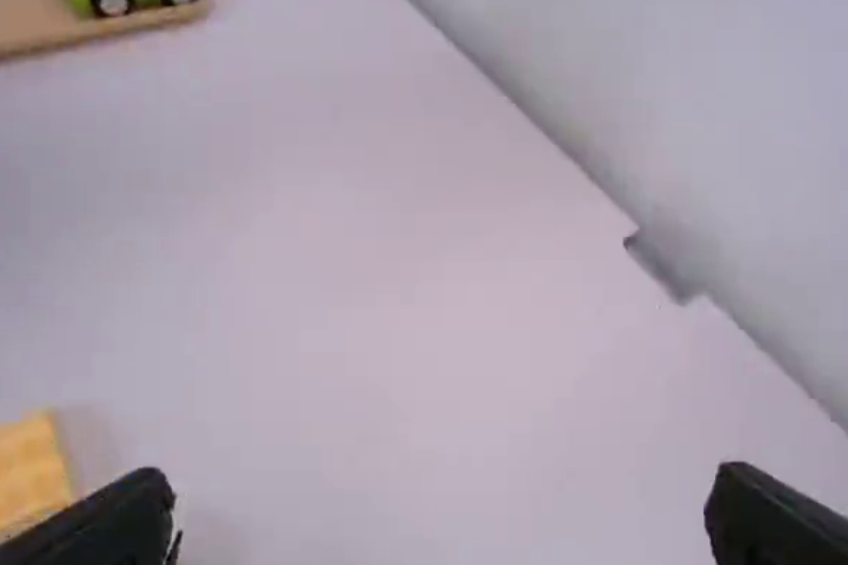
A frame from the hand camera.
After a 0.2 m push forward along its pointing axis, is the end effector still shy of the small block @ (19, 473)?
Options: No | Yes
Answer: No
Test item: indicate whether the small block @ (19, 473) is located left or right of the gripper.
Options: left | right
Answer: left
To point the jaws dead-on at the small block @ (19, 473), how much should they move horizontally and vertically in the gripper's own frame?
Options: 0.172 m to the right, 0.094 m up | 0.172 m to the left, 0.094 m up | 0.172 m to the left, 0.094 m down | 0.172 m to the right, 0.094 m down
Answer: 0.172 m to the left, 0.094 m down
